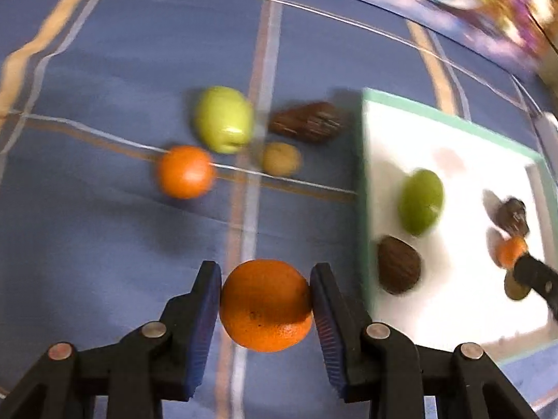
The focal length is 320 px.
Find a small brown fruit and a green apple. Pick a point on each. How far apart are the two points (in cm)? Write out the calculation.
Small brown fruit: at (280, 158), depth ~ 21.6 cm
Green apple: at (224, 126), depth ~ 20.5 cm
Offset across the image ~ 4.3 cm
Depth offset = 21.6 - 20.5 = 1.1 cm
Total distance = sqrt(offset across the image**2 + depth offset**2) = sqrt(4.3**2 + 1.1**2) = 4.4 cm
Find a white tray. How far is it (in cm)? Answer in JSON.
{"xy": [467, 153], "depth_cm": 28.7}
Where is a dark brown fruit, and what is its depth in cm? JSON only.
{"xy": [309, 128], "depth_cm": 23.2}
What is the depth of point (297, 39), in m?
0.295
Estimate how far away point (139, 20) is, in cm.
26.7
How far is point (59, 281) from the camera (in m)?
0.167
